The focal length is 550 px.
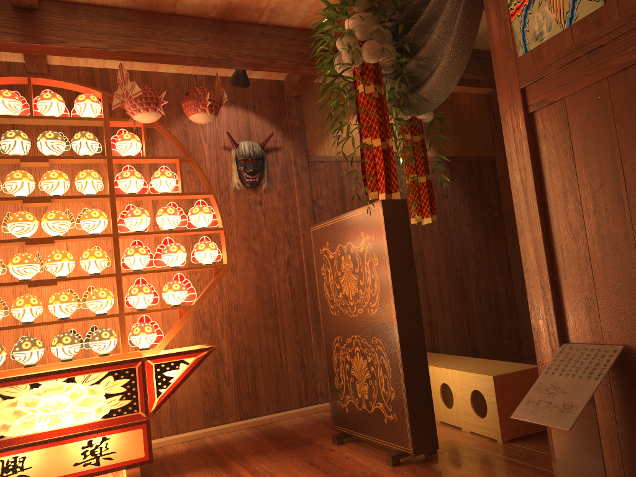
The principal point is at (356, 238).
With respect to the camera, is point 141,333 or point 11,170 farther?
point 11,170

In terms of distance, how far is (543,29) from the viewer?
1925 mm

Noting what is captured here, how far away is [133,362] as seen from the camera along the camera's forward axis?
113 inches

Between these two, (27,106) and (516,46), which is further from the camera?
(27,106)

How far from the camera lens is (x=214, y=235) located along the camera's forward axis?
390 cm

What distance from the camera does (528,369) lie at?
2.83m

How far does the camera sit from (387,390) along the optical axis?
267 centimetres

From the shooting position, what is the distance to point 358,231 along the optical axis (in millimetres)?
2818

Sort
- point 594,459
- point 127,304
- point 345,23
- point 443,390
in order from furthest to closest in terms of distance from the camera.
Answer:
point 443,390, point 127,304, point 345,23, point 594,459

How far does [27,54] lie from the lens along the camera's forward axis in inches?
130

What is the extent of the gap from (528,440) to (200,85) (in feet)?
10.4

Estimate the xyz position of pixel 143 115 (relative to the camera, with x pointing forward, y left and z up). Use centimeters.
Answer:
(295, 115, 66)

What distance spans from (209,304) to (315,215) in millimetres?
1048

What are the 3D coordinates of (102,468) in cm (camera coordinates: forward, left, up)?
(275, 127, -115)

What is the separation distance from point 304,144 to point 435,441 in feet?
8.30

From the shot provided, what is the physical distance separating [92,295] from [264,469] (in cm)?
130

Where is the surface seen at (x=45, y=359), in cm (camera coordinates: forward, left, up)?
(335, 190, -74)

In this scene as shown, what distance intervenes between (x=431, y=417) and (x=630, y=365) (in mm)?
1087

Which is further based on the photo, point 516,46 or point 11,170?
point 11,170

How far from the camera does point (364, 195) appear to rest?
4.49 m

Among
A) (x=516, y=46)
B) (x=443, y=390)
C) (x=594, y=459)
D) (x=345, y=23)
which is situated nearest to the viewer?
(x=594, y=459)

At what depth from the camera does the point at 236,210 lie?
400 cm

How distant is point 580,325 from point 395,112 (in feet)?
4.99
